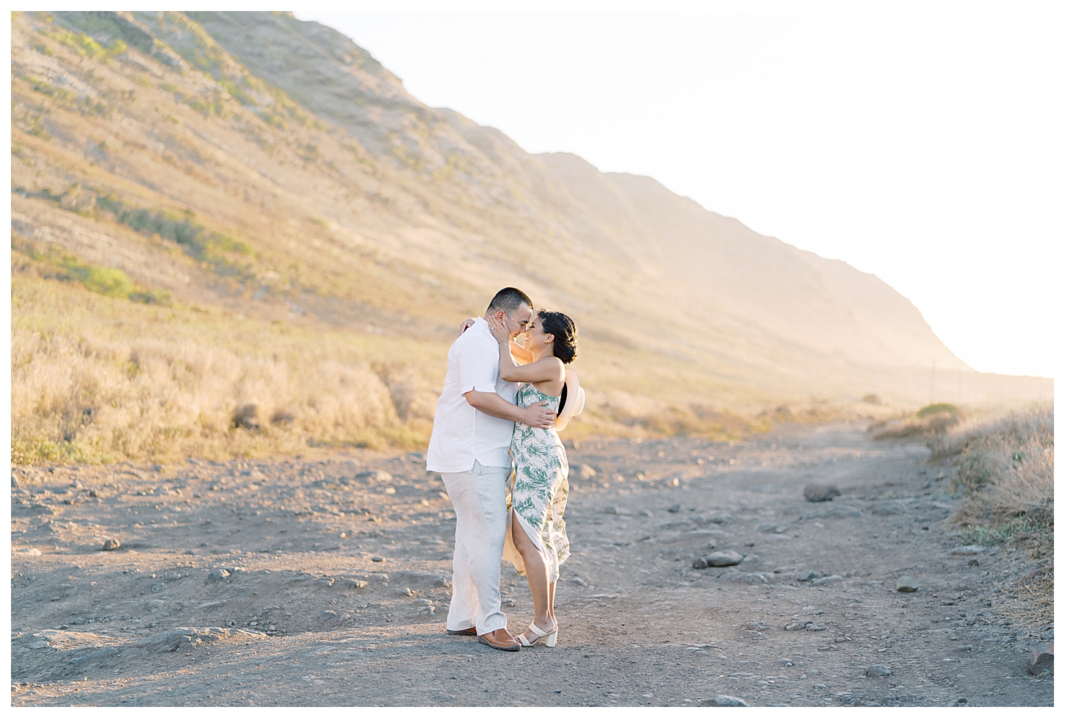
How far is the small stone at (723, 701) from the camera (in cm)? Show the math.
Edge pixels: (699, 704), (747, 704)
True span ≈ 25.9 cm
Apparent span = 747 - 699 = 48 px
Focal length ≈ 700 px
Distance from the camera = focal length × true span / apparent span = 700 × 25.9 / 48 = 377.7 cm
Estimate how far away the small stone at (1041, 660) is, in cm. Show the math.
Edge pixels: (1041, 643), (1041, 673)
True span ≈ 17.5 cm
Apparent span = 673 - 643 = 30 px
Distance from the camera = focal length × true span / apparent span = 700 × 17.5 / 30 = 408.3 cm
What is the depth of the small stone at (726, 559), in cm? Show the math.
Edge pixels: (705, 559), (743, 556)
True span ≈ 39.9 cm
Apparent span = √((743 - 705)² + (559 - 556)²) = 38 px
Distance from the camera = focal length × true span / apparent span = 700 × 39.9 / 38 = 735.0 cm
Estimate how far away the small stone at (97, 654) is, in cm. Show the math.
Edge pixels: (69, 661), (118, 648)
True span ≈ 32.6 cm
Apparent span = √((118 - 69)² + (661 - 648)²) = 51 px
Distance from the camera = focal length × true span / apparent span = 700 × 32.6 / 51 = 447.5 cm
